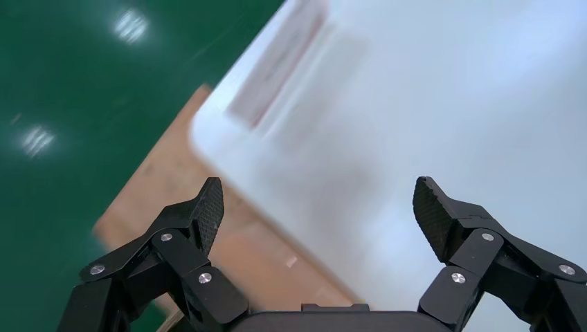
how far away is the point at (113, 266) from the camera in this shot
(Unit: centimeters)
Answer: 9.3 cm
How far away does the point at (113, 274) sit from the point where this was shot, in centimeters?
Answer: 9.0 cm
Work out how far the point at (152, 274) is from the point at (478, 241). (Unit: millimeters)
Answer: 110 mm
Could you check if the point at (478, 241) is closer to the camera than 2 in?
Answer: nope
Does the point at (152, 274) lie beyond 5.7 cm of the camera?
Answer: yep
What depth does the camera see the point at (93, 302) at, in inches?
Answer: 3.1 in
